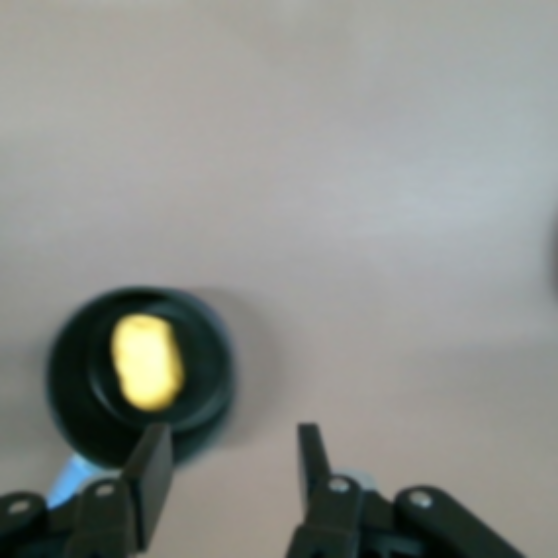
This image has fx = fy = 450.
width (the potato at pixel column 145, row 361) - 0.063 metres
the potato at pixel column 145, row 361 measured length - 0.098 metres
